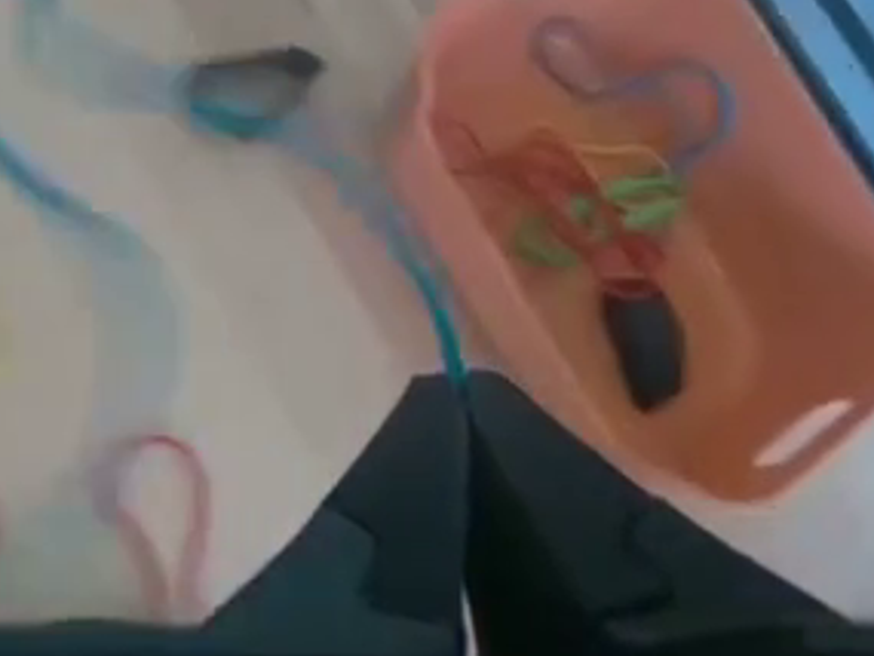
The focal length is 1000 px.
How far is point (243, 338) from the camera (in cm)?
36.3
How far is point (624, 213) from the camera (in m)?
0.430
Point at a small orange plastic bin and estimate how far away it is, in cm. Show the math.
Position in the image: (798, 289)
Edges: (483, 328), (817, 111)
Size in pixels = sqrt((817 - 483)**2 + (328 - 111)**2) = 398 px
Actual size ~ 15.6 cm
Distance from the camera = focal length * actual size / size in pixels = 1000 * 15.6 / 398 = 39.2 cm
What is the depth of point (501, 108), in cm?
42.6
